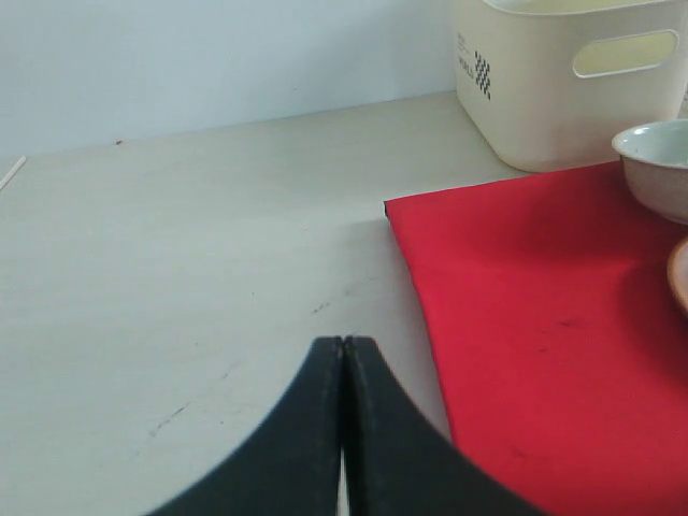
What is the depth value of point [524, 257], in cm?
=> I'd say 36.7 cm.
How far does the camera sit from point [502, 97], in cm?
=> 46.8 cm from the camera.
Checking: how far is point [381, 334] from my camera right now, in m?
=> Its depth is about 0.346 m.
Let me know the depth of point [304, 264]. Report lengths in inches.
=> 16.4 in from the camera.
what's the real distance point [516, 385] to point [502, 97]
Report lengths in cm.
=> I'd say 27.7 cm.
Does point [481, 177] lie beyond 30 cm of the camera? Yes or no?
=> yes
